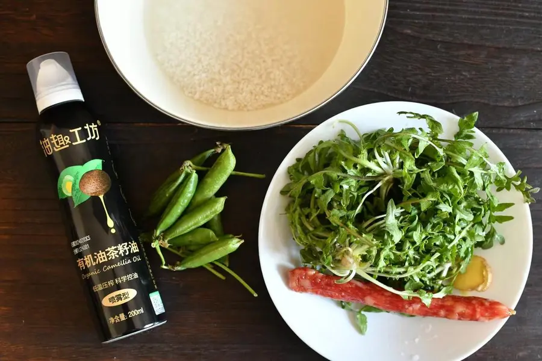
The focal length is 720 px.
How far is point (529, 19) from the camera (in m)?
0.548
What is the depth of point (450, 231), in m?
0.474
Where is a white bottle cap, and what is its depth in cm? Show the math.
Position in the image: (53, 80)
Endpoints: (43, 55), (61, 102)
Size in pixels = sqrt((61 - 43)**2 + (102 - 55)**2) = 50 px
Physical size ~ 3.5 cm
Depth = focal length * physical size / size in pixels = 720 * 3.5 / 50 = 50.4 cm
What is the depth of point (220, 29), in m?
0.531
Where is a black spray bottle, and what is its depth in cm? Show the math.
Position in the image: (94, 204)
Endpoints: (43, 55), (135, 331)
Size in pixels = sqrt((135 - 43)**2 + (331 - 55)**2) = 291 px
Physical size ~ 20.3 cm
Depth = focal length * physical size / size in pixels = 720 * 20.3 / 291 = 50.2 cm
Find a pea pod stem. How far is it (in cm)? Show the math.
Position in the image: (232, 172)
Endpoints: (190, 165), (265, 177)
Size in pixels = sqrt((265 - 190)**2 + (177 - 165)**2) = 76 px
Physical size ~ 5.6 cm
Depth = focal length * physical size / size in pixels = 720 * 5.6 / 76 = 53.1 cm
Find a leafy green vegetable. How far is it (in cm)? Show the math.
Position in the image: (398, 206)
Endpoints: (288, 216), (537, 189)
Size in pixels = sqrt((537 - 288)**2 + (216 - 189)**2) = 250 px
Physical size ~ 16.6 cm
Depth = focal length * physical size / size in pixels = 720 * 16.6 / 250 = 47.8 cm
